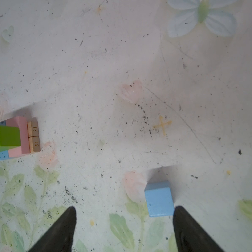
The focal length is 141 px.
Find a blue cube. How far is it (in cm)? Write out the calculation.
Location: (159, 199)
Edges: (146, 201), (172, 197)
Size in pixels = √((172 − 146)² + (201 − 197)²) = 26 px
True size ≈ 3.0 cm
Distance from the camera = focal length × true size / size in pixels = 141 × 3.0 / 26 = 16.3 cm
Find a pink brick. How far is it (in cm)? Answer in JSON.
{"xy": [24, 141], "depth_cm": 23.3}
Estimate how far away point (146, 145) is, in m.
0.202
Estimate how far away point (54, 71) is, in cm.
25.4
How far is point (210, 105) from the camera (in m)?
0.182
